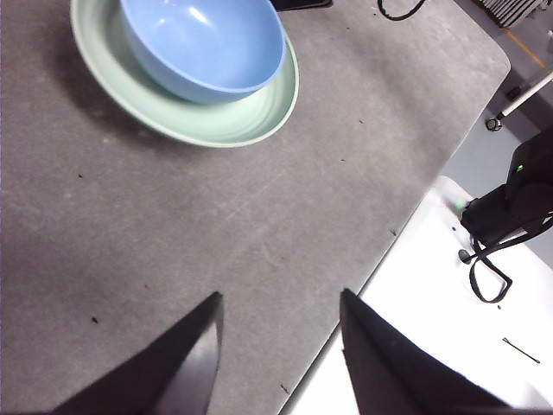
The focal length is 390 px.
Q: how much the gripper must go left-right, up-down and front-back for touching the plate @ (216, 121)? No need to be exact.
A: The plate @ (216, 121) is 3 inches left, 0 inches up and 12 inches forward.
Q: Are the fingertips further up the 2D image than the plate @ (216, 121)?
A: No.
